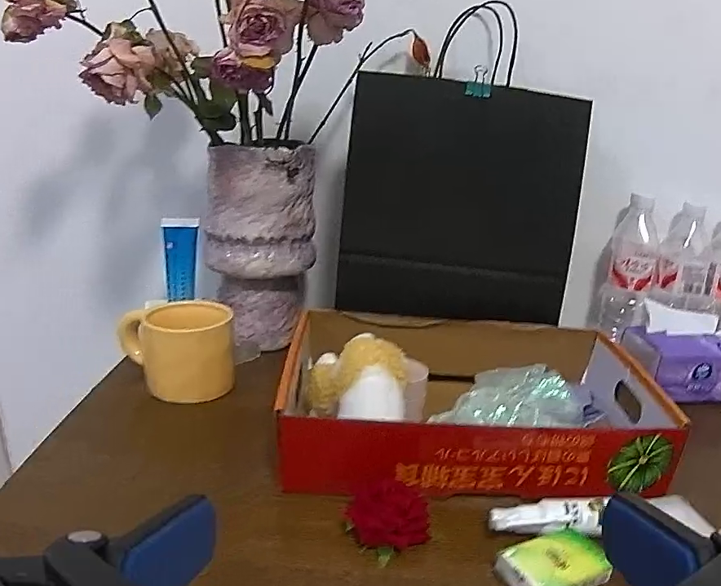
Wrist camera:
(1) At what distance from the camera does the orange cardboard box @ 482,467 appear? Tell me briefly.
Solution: Roughly 43.9 cm.
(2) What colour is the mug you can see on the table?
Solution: Yellow
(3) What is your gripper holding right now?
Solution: Nothing
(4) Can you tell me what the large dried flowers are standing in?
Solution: A rough, stone-like vase
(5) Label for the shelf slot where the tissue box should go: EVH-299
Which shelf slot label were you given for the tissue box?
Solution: EVH-299
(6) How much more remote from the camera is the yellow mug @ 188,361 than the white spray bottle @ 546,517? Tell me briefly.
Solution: 17.1 cm farther.
